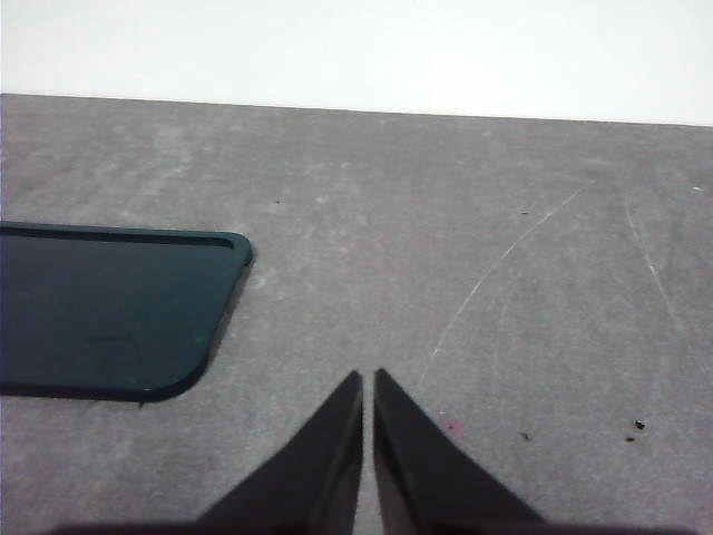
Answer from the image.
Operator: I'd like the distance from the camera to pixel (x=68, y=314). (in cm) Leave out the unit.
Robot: 31
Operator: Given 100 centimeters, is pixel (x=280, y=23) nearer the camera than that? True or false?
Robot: True.
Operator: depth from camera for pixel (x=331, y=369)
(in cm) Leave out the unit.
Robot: 28
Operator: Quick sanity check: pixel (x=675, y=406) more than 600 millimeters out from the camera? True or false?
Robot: False.
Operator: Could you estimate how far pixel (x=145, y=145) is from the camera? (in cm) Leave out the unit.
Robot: 55
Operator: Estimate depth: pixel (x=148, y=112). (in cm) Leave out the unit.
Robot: 65
